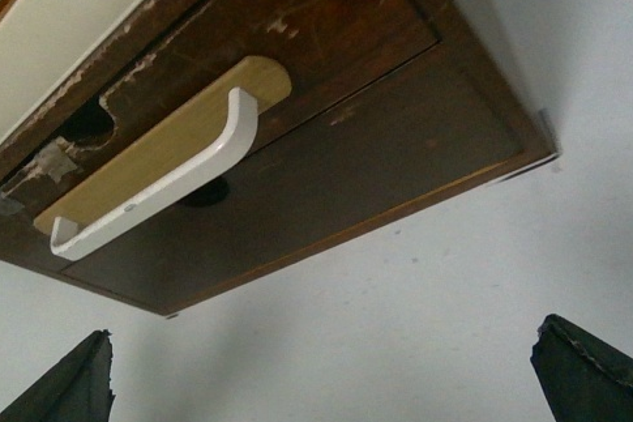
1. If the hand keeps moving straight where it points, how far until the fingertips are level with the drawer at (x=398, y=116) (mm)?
171mm.
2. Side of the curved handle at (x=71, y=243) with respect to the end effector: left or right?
Left.
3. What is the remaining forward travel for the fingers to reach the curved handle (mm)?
171mm.
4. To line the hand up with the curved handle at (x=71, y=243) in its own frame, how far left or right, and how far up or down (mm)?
Left 115mm, down 90mm.
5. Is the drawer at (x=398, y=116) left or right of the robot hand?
Right.
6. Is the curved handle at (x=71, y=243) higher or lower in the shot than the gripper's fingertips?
Higher.
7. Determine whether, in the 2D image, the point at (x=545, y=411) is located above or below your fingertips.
Below.
